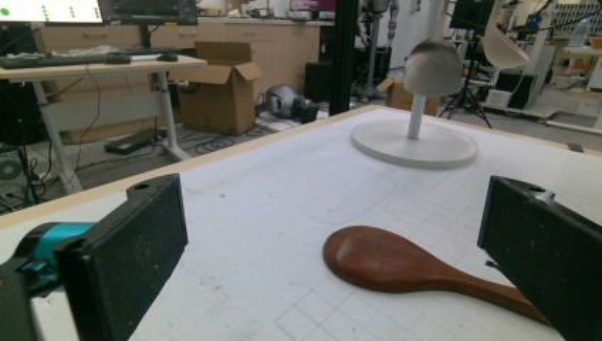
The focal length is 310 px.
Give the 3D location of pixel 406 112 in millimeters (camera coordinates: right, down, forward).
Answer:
(253, -138, 740)

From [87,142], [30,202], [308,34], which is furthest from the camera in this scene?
[308,34]

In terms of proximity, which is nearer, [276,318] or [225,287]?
[276,318]

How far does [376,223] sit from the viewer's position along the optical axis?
321 millimetres

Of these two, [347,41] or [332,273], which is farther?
[347,41]

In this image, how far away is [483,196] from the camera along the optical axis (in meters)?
0.378

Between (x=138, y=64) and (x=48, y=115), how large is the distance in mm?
577

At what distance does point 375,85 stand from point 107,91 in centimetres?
298.6

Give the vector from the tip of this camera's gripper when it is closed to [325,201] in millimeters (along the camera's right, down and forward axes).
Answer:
(19, 28, 246)

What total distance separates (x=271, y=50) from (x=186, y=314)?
10.194 feet

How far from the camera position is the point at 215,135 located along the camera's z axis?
2.388 meters

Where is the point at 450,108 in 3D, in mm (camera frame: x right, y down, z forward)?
(1496, -616, 3072)

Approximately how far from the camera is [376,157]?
0.473 meters

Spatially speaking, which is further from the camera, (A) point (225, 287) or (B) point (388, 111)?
(B) point (388, 111)

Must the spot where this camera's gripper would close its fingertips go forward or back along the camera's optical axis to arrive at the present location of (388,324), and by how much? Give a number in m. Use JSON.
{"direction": "forward", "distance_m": 0.099}

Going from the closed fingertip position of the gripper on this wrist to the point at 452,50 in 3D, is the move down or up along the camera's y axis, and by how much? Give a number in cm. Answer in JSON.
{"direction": "up", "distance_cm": 17.4}

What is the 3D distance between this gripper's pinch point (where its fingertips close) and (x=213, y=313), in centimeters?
15.7

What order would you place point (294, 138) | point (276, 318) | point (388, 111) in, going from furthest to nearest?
point (388, 111)
point (294, 138)
point (276, 318)

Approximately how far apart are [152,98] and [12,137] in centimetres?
83.0

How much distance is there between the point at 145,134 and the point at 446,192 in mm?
2296

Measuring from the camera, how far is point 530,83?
308.1 cm

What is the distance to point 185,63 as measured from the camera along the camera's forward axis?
145.2 centimetres

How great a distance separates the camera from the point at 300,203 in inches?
13.83

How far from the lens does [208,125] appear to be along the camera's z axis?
2427 mm

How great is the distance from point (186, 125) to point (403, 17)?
3402mm

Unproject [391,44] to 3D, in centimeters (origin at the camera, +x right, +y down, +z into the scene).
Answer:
(115.8, -161.9, 396.0)

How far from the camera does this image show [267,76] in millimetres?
3092
